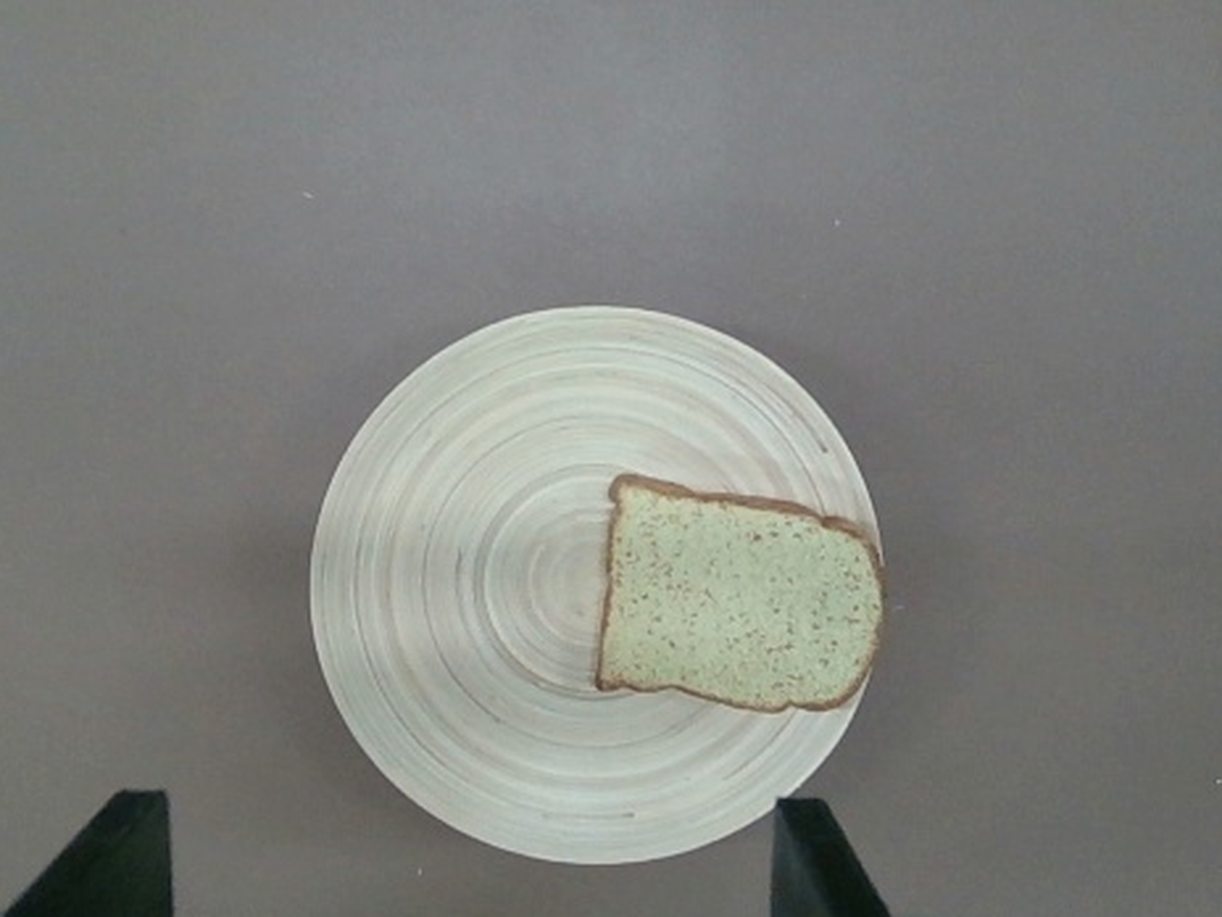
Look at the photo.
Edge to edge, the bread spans 13.6 centimeters.
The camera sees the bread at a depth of 51.9 centimeters.
